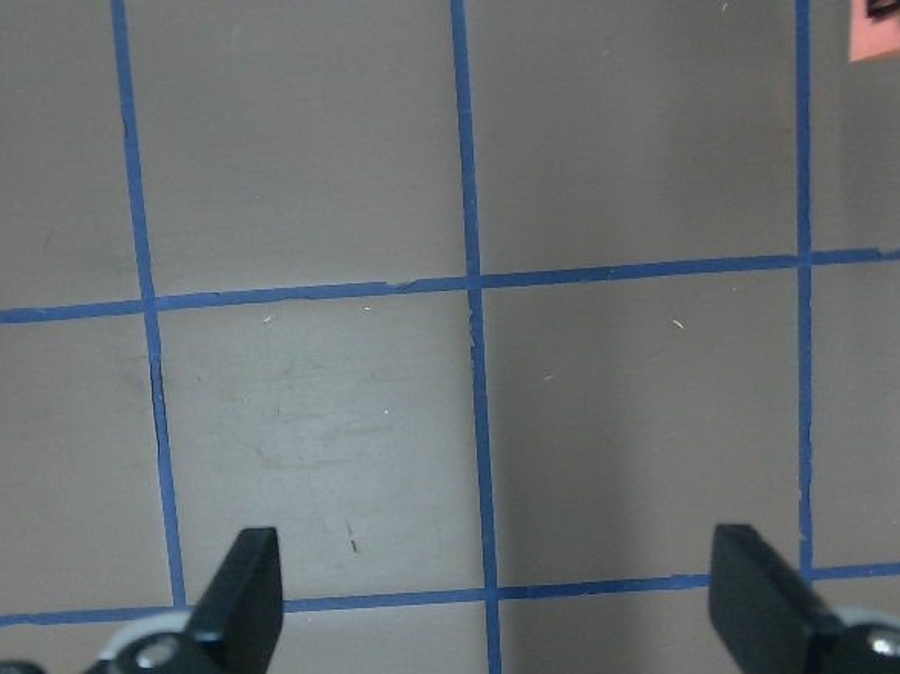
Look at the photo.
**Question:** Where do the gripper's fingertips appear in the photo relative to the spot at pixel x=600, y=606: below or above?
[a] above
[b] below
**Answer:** [a] above

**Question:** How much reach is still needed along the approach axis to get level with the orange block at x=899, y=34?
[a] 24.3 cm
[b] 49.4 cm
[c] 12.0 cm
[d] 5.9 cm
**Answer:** [a] 24.3 cm

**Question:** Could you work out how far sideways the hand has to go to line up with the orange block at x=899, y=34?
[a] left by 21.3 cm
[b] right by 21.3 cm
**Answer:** [b] right by 21.3 cm

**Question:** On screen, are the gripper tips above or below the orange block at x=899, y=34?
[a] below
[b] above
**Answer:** [a] below

